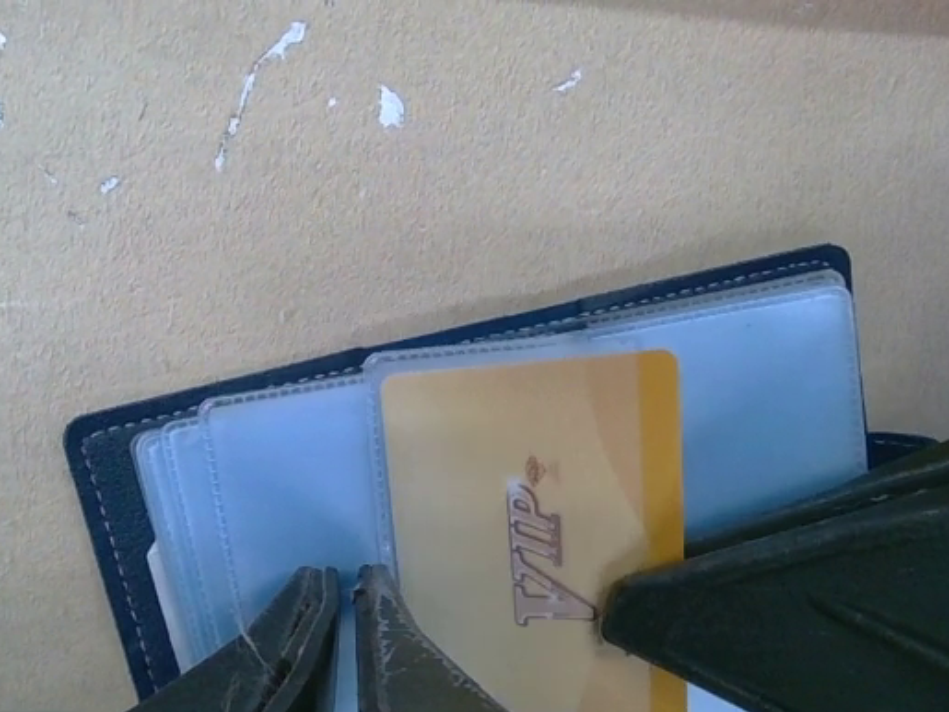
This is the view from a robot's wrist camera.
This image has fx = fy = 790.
Should the jaws be shifted right to match up with the wallet?
no
so is the gold card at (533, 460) left of the tool tip or what
no
Looking down the gripper's axis, how far ahead of the tips is the gold card?
Around 1.6 centimetres forward.
What is the remaining forward travel for the fingers to reach the wallet?
Still 1.1 centimetres.
